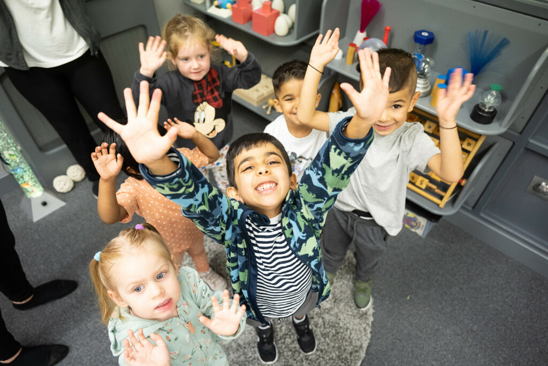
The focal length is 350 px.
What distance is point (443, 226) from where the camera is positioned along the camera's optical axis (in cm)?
195

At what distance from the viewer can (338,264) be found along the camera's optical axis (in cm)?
157

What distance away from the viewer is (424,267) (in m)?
1.75

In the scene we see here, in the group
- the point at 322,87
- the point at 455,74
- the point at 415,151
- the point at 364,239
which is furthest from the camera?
the point at 322,87

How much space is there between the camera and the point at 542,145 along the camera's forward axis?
149 cm

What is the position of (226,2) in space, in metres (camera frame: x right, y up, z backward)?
(-0.29, 1.12, -2.15)

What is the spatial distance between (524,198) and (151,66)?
1.78 m

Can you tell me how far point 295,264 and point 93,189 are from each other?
1549 mm

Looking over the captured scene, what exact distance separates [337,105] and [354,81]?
0.16 meters

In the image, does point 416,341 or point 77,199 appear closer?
point 416,341

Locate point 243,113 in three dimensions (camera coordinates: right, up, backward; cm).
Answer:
(-23, 52, -264)

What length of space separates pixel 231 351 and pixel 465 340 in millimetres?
999

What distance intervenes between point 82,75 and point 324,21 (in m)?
1.19

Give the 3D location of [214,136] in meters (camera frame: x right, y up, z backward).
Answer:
(-0.26, 0.20, -1.54)

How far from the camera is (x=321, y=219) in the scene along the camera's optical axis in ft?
2.94

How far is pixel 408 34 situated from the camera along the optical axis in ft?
5.38

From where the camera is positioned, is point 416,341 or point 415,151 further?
point 416,341

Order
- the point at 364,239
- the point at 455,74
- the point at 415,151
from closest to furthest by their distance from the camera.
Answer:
the point at 455,74 < the point at 415,151 < the point at 364,239

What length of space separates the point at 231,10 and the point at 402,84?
144 centimetres

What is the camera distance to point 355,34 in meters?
1.84

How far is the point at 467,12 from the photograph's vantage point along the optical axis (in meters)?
1.42

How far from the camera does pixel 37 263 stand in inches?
68.0
